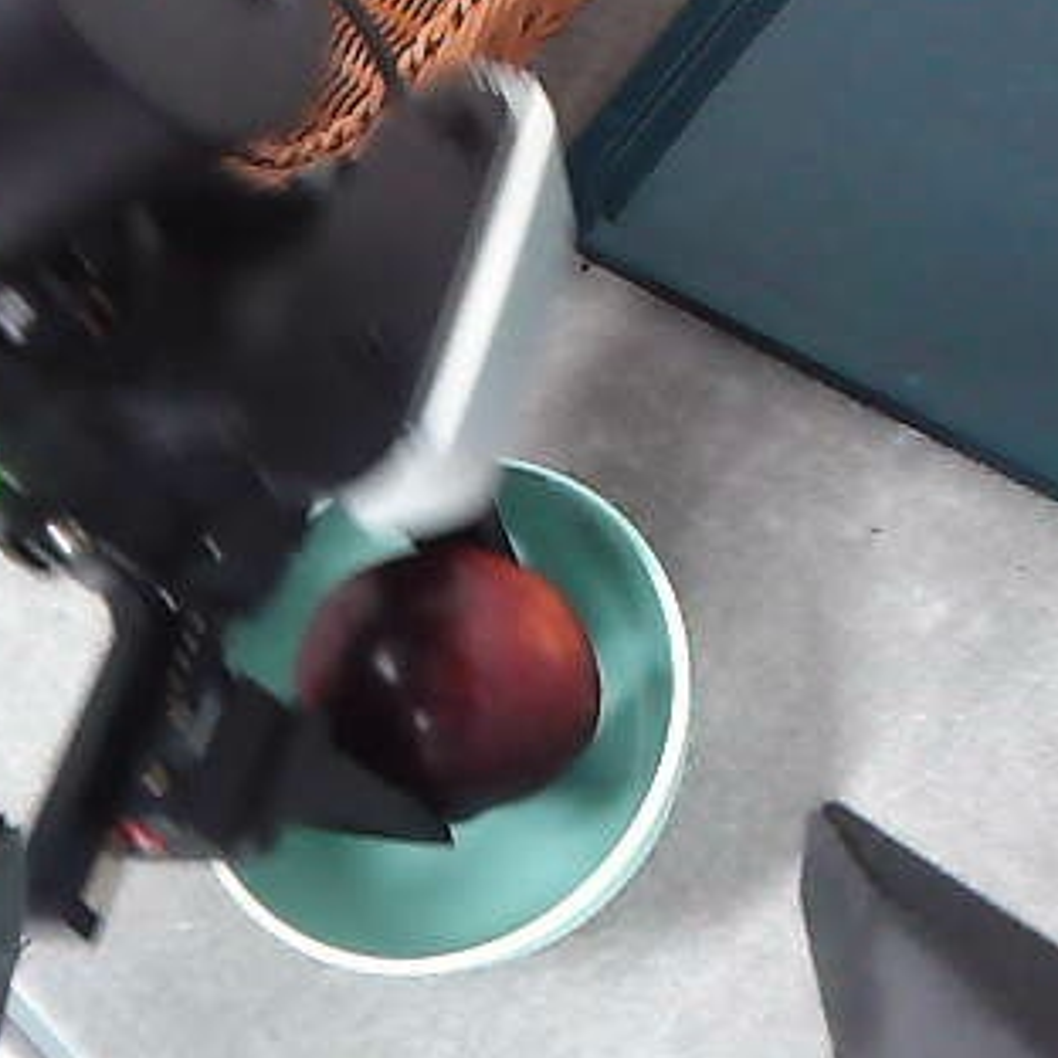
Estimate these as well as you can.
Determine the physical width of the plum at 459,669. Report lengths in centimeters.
6.2 cm
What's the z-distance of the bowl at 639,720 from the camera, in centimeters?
33.8 cm
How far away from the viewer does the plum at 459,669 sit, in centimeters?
30.7 cm
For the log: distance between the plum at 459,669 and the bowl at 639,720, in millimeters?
54 mm
